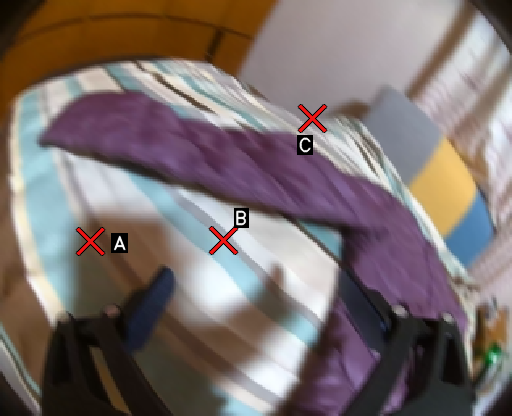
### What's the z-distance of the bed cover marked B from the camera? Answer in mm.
Around 170 millimeters

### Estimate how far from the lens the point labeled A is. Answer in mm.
Around 116 millimeters

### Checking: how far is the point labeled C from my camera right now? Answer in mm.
Around 1242 millimeters

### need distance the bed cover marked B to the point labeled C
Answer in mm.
Around 1317 millimeters

